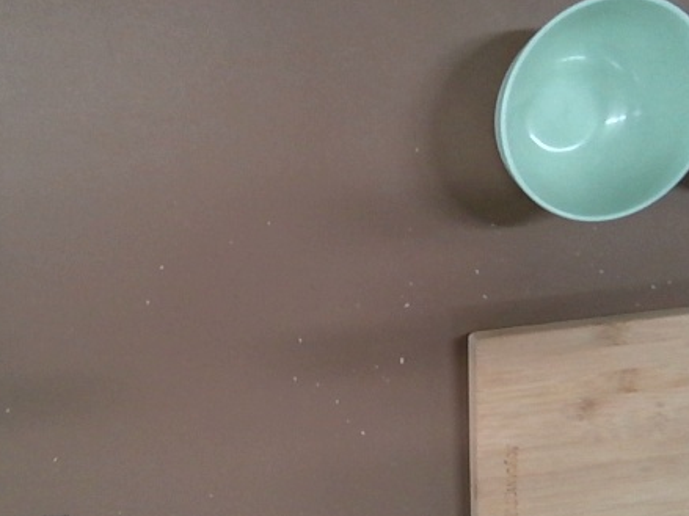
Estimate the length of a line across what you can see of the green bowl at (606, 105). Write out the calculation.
Actual span: about 11.6 cm
Edges: (536, 34), (681, 178)
Span in the image = sqrt((681 - 536)^2 + (178 - 34)^2) = 204 px
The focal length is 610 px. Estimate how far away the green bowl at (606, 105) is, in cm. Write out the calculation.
Depth = focal length * actual span / span in the image = 610 * 11.6 / 204 = 34.7 cm
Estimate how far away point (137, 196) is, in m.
0.391
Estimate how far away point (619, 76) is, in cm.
35.3
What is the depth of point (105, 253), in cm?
40.2
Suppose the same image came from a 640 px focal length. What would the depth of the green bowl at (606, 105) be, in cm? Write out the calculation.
Depth = focal length * actual span / span in the image = 640 * 11.6 / 204 = 36.4 cm
